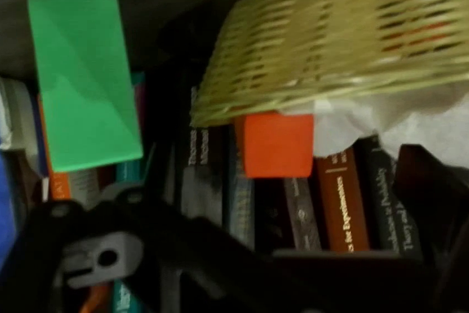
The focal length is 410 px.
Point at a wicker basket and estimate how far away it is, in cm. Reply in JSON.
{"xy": [372, 19], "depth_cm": 16.1}
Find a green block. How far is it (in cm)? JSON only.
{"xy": [83, 80], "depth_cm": 16.6}
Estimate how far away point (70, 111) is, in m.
0.165
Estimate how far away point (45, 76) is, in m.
0.165
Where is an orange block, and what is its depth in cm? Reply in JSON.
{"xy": [278, 146], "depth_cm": 21.1}
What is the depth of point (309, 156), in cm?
21.2
